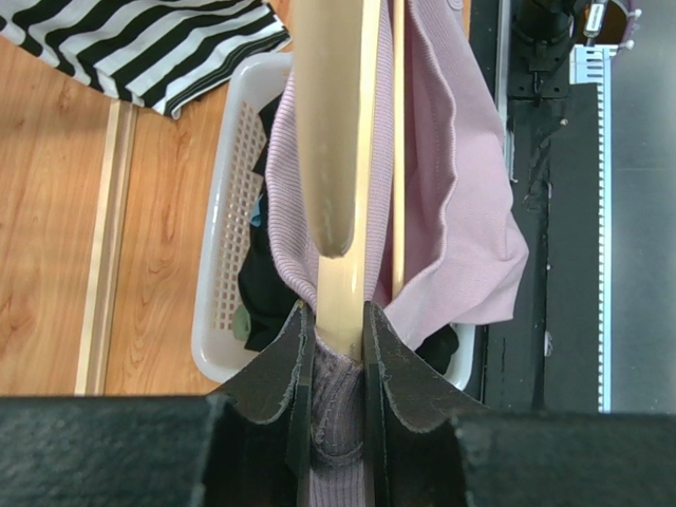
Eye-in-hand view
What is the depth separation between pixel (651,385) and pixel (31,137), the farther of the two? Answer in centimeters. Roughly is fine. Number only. 18
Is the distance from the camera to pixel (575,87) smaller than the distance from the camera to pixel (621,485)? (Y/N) N.
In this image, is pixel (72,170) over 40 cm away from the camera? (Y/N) Y.
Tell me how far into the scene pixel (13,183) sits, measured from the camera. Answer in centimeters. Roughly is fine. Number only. 63
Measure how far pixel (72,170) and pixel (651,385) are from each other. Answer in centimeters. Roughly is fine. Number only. 75
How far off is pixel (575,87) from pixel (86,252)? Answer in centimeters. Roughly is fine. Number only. 65
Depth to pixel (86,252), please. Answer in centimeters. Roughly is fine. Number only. 60
